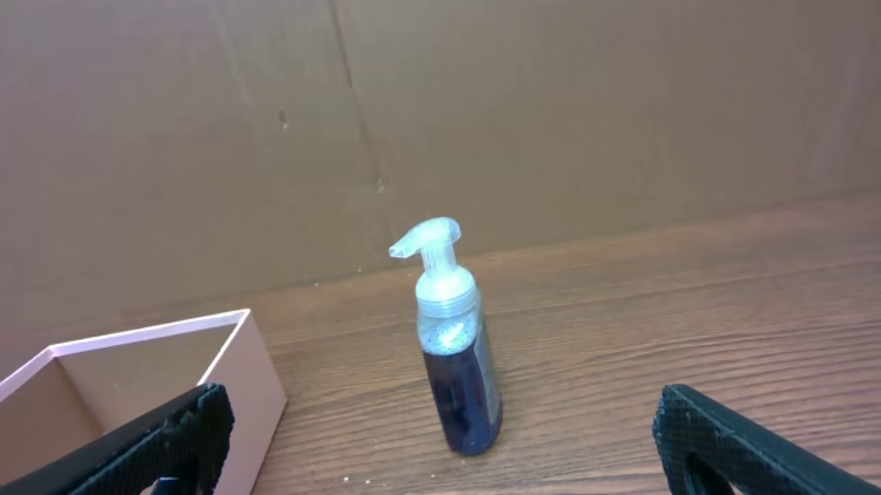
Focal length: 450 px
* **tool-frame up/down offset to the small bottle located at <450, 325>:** down 4 in
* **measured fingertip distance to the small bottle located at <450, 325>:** 8 in
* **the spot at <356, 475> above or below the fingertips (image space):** below
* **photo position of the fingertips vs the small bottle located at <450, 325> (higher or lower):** lower
